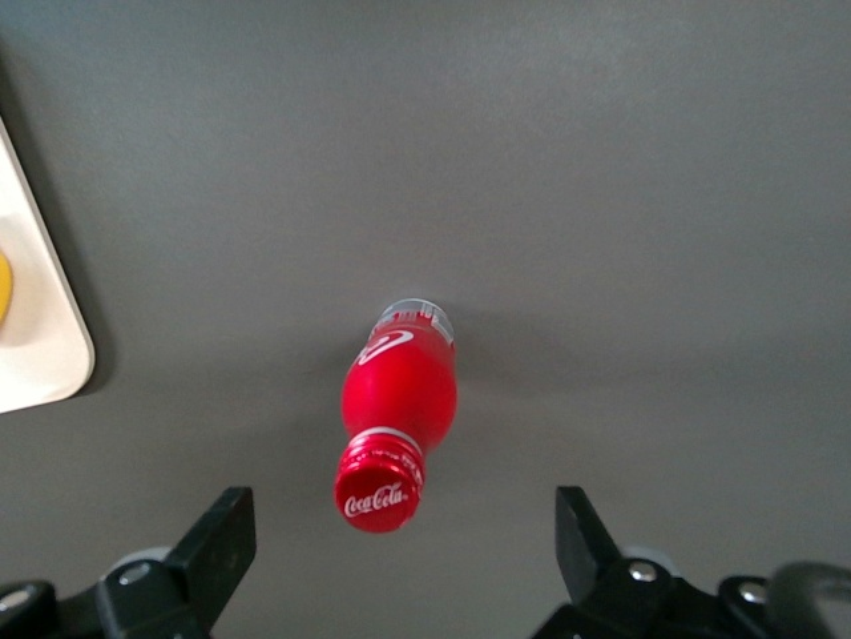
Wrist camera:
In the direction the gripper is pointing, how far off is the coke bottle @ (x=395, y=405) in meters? 0.028 m
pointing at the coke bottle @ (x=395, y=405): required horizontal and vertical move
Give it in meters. left 0.003 m / up 0.020 m
